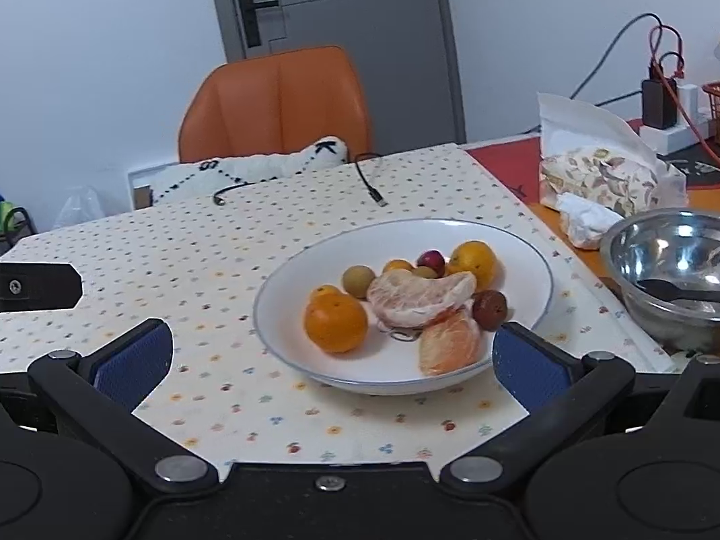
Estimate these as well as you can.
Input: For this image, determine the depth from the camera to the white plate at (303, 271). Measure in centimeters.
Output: 40.4 cm.
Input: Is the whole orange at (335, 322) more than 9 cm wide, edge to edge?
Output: No.
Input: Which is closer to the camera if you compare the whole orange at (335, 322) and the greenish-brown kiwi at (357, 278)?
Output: The whole orange.
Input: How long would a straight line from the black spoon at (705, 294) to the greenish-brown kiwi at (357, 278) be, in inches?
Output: 10.5 in.
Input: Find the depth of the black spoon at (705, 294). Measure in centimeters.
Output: 27.9 cm.
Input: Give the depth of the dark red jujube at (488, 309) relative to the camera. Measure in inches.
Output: 12.6 in.
